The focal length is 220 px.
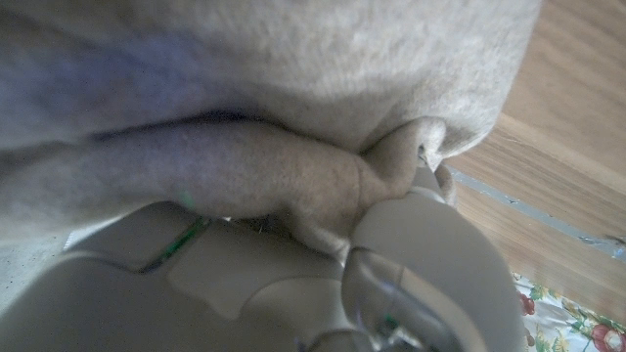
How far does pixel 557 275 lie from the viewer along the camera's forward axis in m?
0.28

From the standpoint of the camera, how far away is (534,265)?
0.925ft

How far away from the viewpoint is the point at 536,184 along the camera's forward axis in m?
0.14

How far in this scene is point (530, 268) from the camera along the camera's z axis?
301mm

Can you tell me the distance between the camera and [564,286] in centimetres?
30.5

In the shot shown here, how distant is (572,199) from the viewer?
143 millimetres

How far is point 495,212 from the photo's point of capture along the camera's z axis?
20.3 cm

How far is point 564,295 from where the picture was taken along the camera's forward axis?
0.35 m

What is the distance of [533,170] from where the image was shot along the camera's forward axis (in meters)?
0.14
